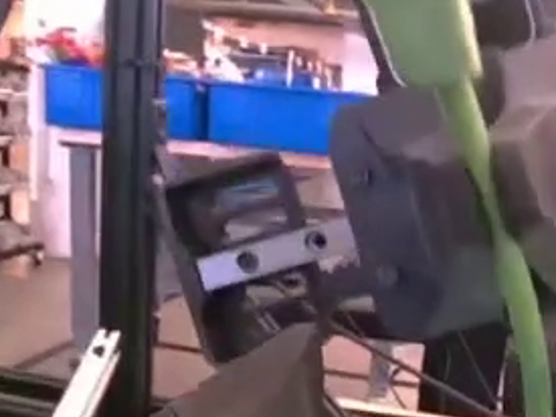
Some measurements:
Q: What depth does the camera see the surface at column 253, row 379 at? Answer in m.
A: 0.08
Q: Camera distance of the surface at column 255, row 3? Answer in m.
A: 4.76
Q: Which one is more in the foreground, the surface at column 81, row 256 or the surface at column 203, row 1?
A: surface at column 81, row 256
Q: Which is farther away in this picture, the surface at column 65, row 63 or the surface at column 346, row 270?
A: surface at column 65, row 63
Q: How far from the camera would you say the surface at column 19, row 322 is? Answer in m.
A: 3.29
Q: I need the actual distance from the surface at column 346, row 270 to the surface at column 253, row 379, not the on-screen one. Answer in m.
A: 0.11
Q: How far apart, point to point, are the surface at column 81, row 256 and the surface at column 255, row 3? Answer in m.
A: 2.69
